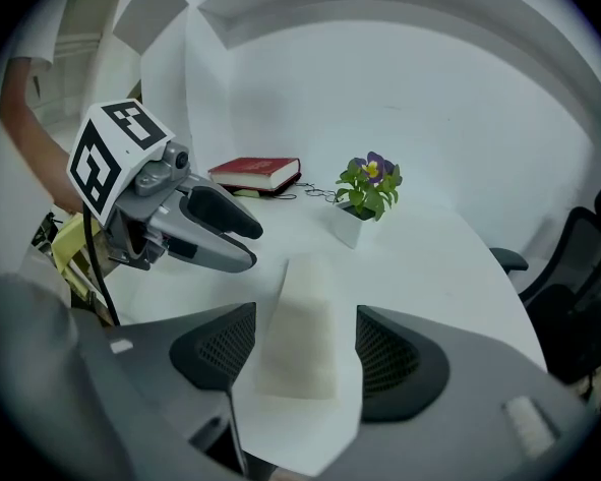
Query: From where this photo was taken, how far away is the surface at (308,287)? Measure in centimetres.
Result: 19.4 centimetres
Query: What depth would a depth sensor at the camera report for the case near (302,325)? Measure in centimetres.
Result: 15.7 centimetres
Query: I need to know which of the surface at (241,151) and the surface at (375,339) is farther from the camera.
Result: The surface at (241,151)
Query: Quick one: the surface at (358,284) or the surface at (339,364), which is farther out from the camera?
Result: The surface at (358,284)
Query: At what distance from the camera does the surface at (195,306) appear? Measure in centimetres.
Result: 17.7 centimetres
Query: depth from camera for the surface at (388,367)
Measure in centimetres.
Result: 5.0 centimetres
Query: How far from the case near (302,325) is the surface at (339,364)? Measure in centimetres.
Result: 5.4 centimetres
